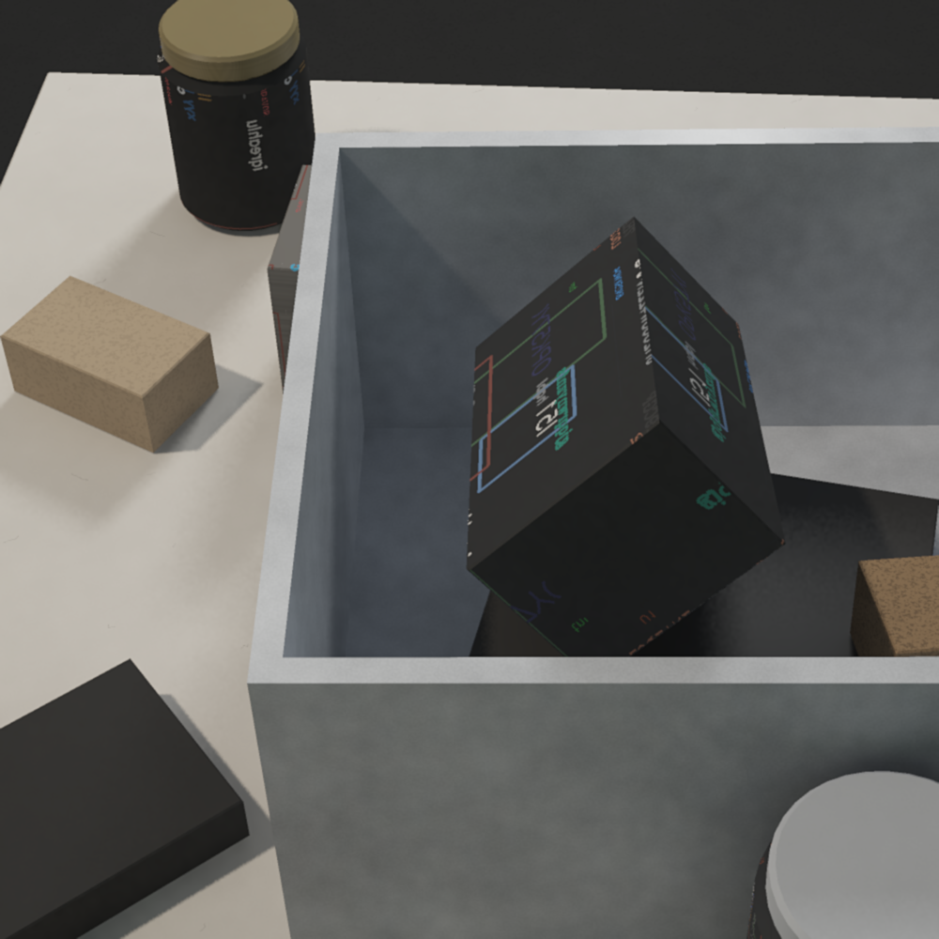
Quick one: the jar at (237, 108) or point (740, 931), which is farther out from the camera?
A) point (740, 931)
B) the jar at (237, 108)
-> B)
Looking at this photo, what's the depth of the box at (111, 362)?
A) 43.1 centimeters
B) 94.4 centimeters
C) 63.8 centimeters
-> B)
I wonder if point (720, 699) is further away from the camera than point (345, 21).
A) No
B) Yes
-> A)
